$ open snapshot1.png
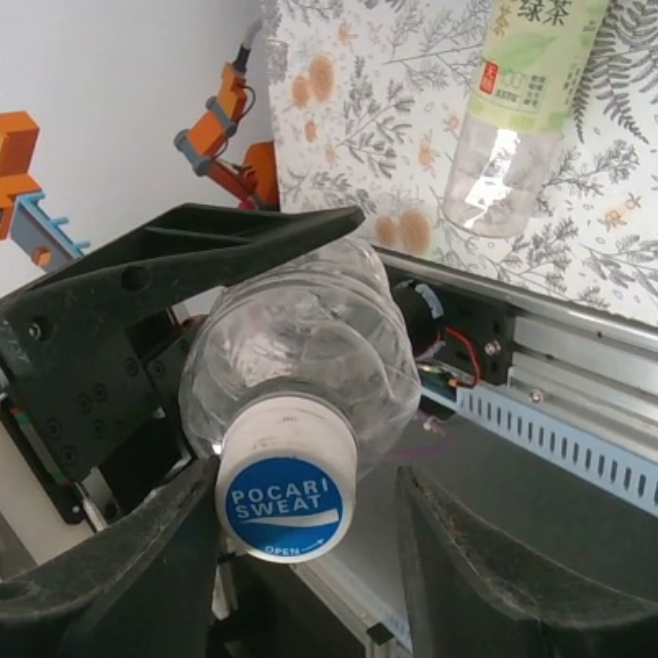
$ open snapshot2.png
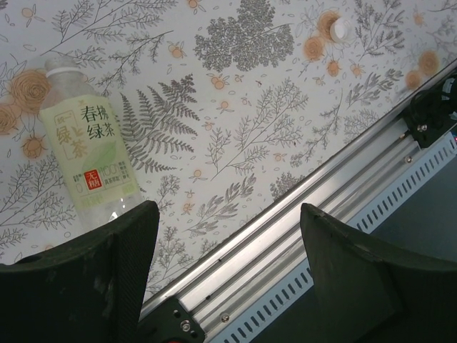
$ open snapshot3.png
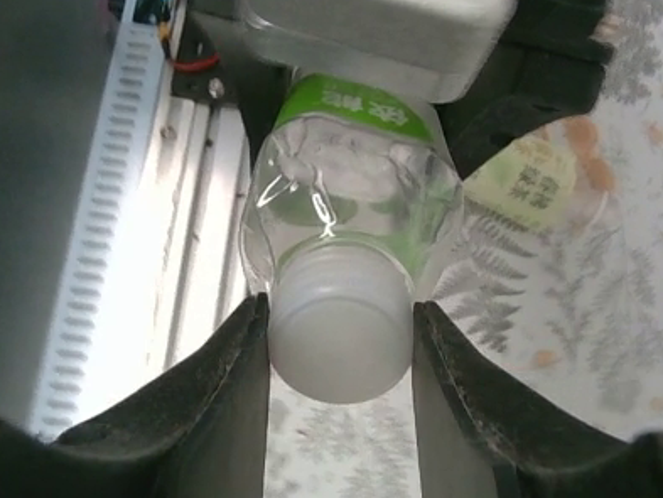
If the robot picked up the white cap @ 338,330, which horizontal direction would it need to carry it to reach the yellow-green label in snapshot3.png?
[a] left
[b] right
b
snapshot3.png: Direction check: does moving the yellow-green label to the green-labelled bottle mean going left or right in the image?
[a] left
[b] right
a
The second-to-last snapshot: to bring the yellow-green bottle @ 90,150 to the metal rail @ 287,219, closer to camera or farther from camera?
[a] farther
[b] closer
a
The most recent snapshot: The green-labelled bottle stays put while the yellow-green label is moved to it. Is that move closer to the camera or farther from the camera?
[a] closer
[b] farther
a
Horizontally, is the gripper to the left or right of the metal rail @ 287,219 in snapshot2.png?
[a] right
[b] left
b
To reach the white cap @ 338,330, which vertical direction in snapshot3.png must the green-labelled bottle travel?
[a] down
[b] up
a
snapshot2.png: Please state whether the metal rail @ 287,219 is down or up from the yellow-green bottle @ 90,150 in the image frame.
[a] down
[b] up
a
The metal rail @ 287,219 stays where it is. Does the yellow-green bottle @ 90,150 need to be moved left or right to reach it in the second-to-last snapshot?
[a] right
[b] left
a
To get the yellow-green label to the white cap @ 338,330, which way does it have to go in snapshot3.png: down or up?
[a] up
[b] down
b
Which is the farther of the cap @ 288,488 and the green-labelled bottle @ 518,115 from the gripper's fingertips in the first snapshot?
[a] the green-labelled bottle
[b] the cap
a
